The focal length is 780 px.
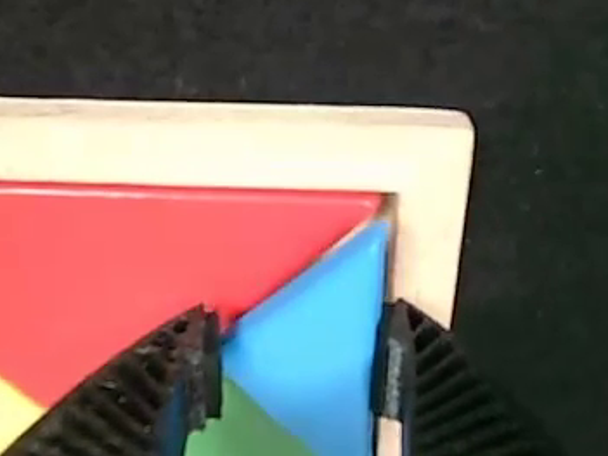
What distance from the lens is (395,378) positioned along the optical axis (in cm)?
11.8

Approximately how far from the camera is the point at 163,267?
12.6 centimetres

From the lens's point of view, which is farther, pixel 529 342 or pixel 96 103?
pixel 529 342

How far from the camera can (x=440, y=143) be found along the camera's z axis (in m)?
0.118

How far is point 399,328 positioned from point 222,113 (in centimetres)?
4.2

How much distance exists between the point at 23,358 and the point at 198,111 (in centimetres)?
5.3

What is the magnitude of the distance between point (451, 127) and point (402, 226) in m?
0.018

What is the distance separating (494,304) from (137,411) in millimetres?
67

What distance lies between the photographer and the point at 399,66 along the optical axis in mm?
119

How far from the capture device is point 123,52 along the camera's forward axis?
0.116 meters

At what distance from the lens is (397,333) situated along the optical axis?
0.119 m

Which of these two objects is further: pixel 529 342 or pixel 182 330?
pixel 529 342

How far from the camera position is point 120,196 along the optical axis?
0.396 feet

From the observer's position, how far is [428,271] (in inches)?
5.09

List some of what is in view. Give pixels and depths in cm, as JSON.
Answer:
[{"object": "light blue triangle", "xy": [316, 328], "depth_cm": 12.2}, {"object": "red triangle", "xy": [6, 260], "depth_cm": 12.5}, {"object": "square wooden tray", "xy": [92, 120], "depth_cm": 11.7}]

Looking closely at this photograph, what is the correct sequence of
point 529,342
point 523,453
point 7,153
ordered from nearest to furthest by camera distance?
1. point 523,453
2. point 7,153
3. point 529,342

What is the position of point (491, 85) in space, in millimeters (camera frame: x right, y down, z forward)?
(29, -22, 121)

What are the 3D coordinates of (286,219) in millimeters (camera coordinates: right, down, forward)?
(-3, -1, 123)
